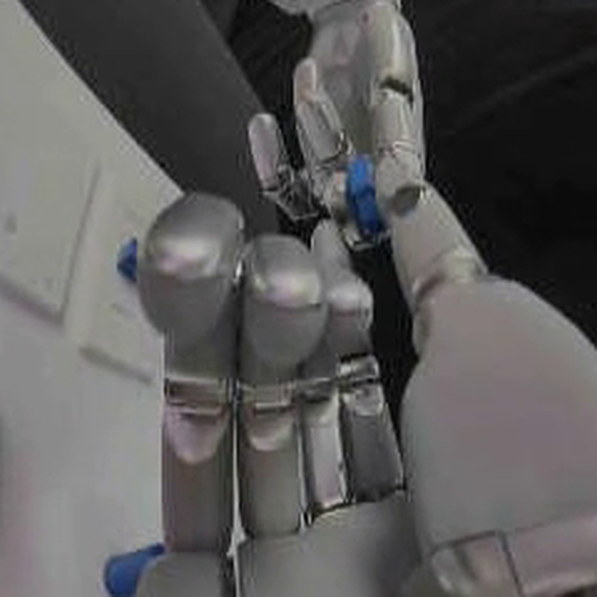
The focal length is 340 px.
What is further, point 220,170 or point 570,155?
point 570,155

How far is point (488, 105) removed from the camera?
80.4cm

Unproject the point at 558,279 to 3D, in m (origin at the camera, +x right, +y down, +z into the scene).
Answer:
(0.555, -0.035, 0.566)

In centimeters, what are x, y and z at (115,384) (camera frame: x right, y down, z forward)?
(-11.3, 4.0, 19.2)

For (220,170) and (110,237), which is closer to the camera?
(110,237)

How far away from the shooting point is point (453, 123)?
847 mm

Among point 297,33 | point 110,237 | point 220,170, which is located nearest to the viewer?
point 110,237

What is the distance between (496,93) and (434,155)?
0.277 metres

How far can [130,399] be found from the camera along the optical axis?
197 mm

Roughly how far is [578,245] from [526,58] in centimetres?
59.4

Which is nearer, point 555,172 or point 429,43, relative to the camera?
point 555,172

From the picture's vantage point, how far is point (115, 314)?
0.679ft

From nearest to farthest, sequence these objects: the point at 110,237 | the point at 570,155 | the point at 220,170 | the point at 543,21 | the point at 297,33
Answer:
1. the point at 110,237
2. the point at 220,170
3. the point at 570,155
4. the point at 543,21
5. the point at 297,33

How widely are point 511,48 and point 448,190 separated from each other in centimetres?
53.9

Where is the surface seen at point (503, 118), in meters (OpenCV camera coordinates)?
(0.559, -0.427, 0.766)

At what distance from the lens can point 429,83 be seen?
37.01 inches

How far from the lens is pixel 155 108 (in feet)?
1.069

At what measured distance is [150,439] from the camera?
0.650 ft

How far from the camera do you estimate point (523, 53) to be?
800mm

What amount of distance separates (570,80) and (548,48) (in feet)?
0.500

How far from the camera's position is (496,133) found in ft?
2.511

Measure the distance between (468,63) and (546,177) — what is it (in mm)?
463

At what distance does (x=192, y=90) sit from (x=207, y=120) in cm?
3.8
